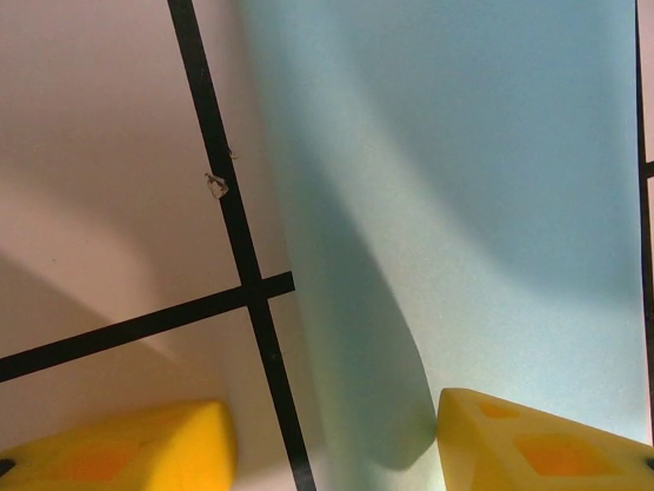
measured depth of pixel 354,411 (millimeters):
97
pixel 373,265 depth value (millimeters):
95
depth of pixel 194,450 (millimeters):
78
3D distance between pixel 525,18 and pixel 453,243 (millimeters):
49
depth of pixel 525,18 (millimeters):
97
